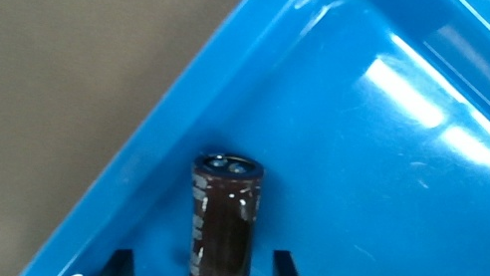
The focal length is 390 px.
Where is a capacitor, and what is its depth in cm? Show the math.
Position in the image: (225, 231)
Edge pixels: (192, 230), (251, 238)
Size in the image = √((251 - 192)² + (238 - 230)²) = 60 px
Physical size ≈ 2.3 cm
Distance from the camera = focal length × physical size / size in the image = 390 × 2.3 / 60 = 14.9 cm
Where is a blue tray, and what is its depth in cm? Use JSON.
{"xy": [402, 191], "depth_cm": 16.6}
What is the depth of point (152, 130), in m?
0.137
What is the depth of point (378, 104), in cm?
15.7
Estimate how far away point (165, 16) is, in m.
0.159
